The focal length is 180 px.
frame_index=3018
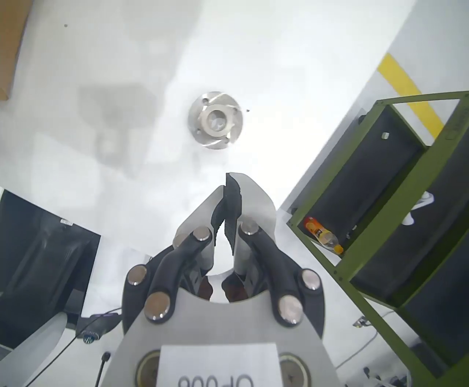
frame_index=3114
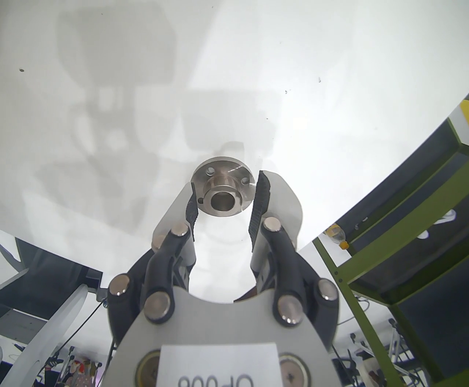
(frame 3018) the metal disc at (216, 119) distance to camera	6.6in
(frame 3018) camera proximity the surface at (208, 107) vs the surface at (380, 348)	the surface at (208, 107)
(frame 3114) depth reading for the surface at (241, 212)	6.5in
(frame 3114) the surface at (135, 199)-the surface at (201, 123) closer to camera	the surface at (201, 123)
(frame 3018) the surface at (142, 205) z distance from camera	8.0in
